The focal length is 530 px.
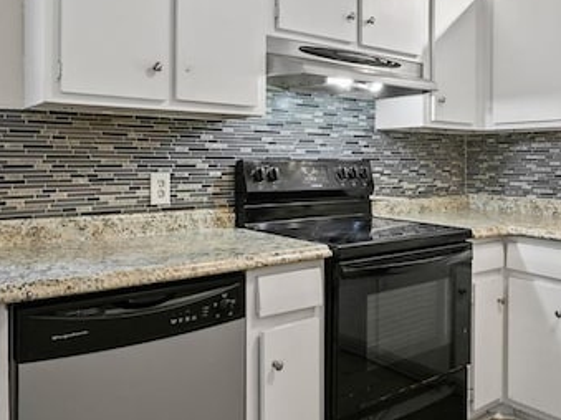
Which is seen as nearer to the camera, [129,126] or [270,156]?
[129,126]

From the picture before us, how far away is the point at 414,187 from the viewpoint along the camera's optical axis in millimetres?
3006

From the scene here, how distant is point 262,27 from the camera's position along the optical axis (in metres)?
1.97

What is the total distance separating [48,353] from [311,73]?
1252 millimetres

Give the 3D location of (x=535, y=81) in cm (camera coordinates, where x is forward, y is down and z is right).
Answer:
(257, -64, 128)

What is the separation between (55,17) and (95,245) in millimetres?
743

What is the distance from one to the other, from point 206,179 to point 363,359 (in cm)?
95

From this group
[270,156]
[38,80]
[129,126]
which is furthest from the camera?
[270,156]

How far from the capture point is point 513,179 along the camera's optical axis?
3.04 m

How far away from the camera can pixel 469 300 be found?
225cm

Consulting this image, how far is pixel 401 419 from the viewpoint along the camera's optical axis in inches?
79.7

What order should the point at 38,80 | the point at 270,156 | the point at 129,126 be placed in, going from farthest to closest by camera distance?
the point at 270,156, the point at 129,126, the point at 38,80

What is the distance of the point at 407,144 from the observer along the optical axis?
2984mm

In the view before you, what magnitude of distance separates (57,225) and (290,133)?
3.60ft

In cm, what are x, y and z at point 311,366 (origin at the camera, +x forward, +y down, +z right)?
(180, 51, 11)

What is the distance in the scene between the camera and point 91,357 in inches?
52.4

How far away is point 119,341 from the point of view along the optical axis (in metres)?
1.37

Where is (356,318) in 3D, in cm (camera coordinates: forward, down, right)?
(187, 37, 27)

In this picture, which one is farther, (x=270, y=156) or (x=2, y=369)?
(x=270, y=156)

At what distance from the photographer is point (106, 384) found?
53.5 inches

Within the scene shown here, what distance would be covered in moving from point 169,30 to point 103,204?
68 cm

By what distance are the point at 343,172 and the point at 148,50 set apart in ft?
3.94

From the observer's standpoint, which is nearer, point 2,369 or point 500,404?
point 2,369
